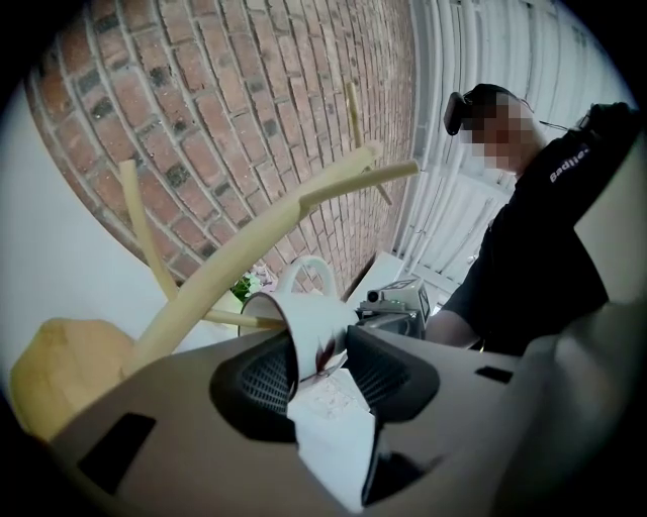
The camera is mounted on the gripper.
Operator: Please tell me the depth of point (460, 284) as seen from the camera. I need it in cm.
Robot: About 233.2 cm
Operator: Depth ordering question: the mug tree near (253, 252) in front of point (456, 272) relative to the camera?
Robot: Yes
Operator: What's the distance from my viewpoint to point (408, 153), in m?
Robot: About 1.167 m
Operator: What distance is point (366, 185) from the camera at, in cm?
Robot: About 7.8 cm
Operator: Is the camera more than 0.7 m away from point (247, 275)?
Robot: No
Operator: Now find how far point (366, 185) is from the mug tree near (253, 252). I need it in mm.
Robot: About 73 mm
